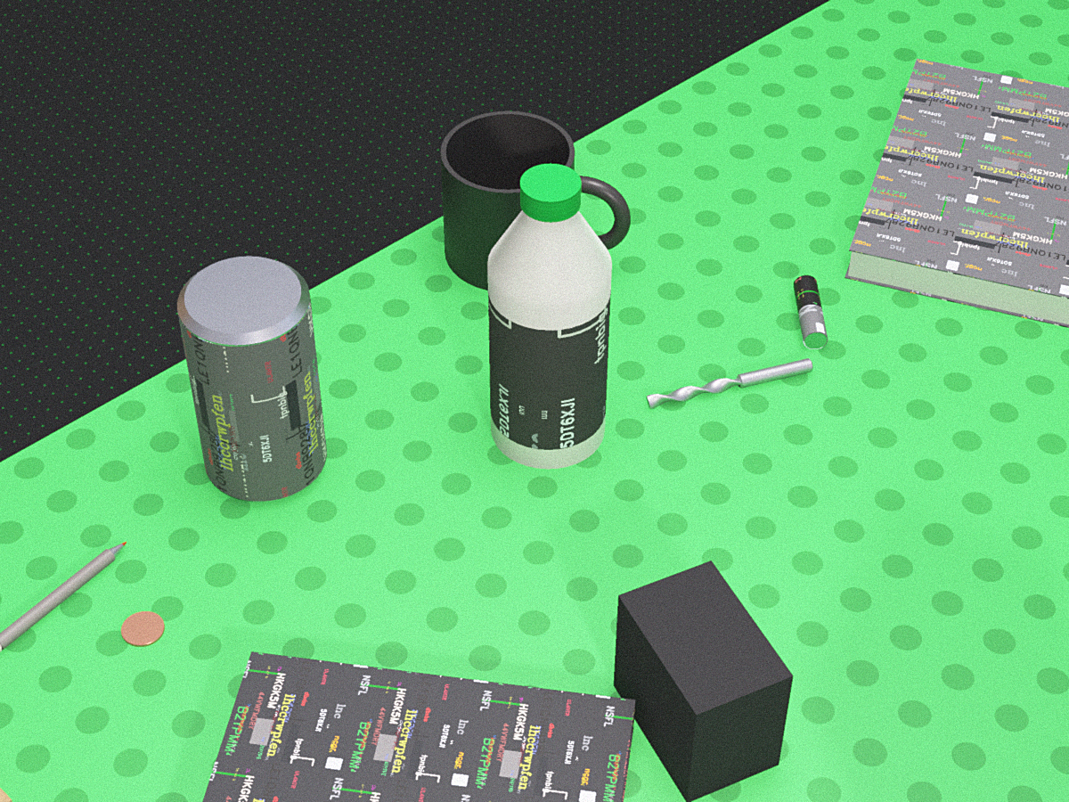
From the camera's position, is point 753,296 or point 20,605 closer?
point 20,605

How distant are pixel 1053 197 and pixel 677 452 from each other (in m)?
0.310

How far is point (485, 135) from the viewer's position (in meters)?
1.132

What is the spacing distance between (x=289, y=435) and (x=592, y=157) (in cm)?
34.4

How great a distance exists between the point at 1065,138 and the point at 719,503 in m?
0.378

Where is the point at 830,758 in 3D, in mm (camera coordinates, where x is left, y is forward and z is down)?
(-140, 890, 169)

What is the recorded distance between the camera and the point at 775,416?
1.051 m

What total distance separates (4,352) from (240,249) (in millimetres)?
328

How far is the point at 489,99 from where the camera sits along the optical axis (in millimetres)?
2653

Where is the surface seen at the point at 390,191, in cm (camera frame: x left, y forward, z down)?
(19.1, 250.6, -27.9)

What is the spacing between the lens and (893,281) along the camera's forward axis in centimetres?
112.6

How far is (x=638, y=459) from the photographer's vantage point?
1.028 meters

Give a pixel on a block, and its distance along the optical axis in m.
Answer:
[701, 680], 0.837 m

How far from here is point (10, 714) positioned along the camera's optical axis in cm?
90.6

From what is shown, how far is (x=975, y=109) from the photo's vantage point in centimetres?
121.9

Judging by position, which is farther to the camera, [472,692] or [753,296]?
[753,296]

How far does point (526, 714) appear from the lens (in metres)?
0.877

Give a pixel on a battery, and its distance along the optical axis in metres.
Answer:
[810, 312], 1.092 metres

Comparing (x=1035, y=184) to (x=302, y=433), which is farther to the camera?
(x=1035, y=184)
